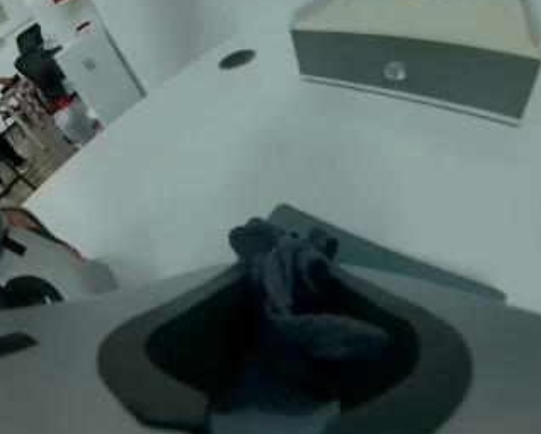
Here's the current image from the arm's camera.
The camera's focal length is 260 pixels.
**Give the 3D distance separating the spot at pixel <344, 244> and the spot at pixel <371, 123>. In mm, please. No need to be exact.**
around 119 millimetres

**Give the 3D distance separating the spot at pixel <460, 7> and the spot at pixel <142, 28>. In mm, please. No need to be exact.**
around 948 millimetres

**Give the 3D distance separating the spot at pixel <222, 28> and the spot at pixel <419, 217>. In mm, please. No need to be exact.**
around 543 millimetres

